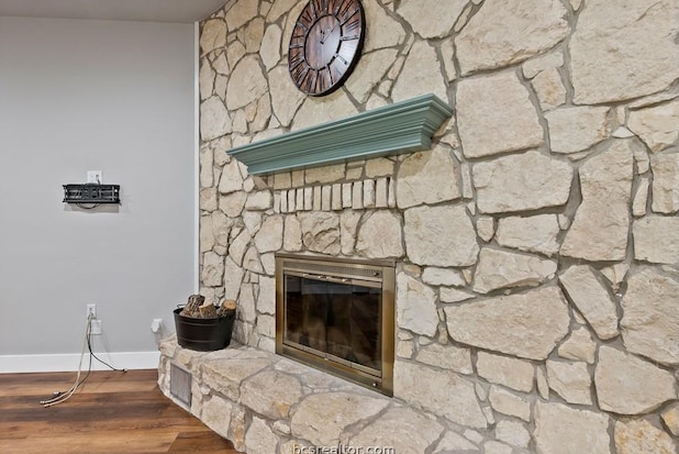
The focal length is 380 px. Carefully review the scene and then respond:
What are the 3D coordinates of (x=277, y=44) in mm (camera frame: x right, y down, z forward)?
(-377, -1111, 2289)

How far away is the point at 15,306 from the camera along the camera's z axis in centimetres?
282

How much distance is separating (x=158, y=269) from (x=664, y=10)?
3.10m

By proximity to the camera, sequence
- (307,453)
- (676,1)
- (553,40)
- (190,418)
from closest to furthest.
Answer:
(676,1) < (553,40) < (307,453) < (190,418)

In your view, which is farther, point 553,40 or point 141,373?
point 141,373

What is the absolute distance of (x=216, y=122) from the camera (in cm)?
274

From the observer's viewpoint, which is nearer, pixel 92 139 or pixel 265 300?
pixel 265 300

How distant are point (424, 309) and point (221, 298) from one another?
5.35ft

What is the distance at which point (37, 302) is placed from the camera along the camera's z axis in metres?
2.83

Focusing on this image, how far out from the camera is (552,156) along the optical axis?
4.09 feet

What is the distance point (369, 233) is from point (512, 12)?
103cm

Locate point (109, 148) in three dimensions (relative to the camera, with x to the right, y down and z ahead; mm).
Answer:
(-1746, -593, 2875)

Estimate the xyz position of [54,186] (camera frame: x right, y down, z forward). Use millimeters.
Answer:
(-2126, -304, 2833)

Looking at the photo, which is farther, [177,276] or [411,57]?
[177,276]

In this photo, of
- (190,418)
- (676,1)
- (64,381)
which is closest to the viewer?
(676,1)

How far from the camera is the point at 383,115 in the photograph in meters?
1.53

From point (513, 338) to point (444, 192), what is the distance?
59cm

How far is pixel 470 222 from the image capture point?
1.44 m

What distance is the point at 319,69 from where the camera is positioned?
1994 millimetres

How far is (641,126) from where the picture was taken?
3.57ft

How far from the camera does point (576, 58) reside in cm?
120

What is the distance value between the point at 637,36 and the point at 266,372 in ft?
6.66

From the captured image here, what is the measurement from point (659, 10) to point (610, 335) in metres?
0.95
